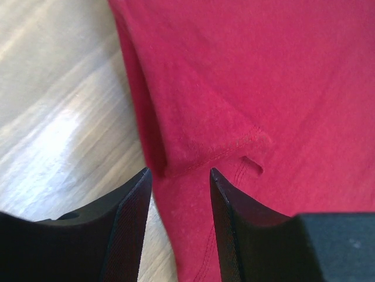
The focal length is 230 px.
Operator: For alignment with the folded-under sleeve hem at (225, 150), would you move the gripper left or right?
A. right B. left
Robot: A
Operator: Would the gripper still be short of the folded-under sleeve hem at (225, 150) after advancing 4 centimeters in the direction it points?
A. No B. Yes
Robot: A
